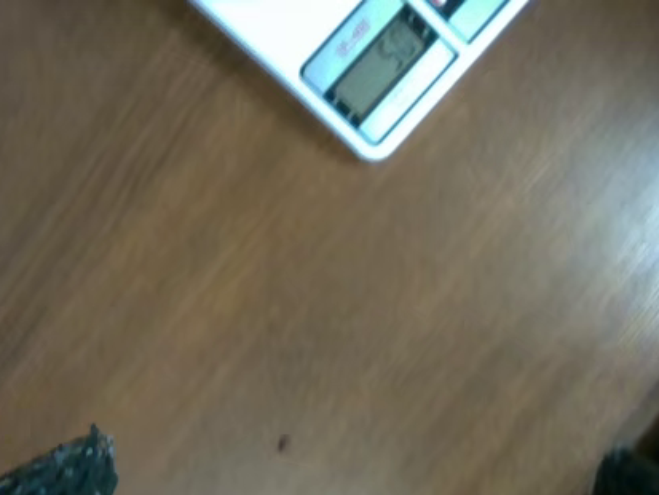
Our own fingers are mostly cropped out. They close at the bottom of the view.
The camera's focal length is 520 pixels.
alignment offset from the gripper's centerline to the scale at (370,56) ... 4 mm right / 62 mm up
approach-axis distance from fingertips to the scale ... 222 mm
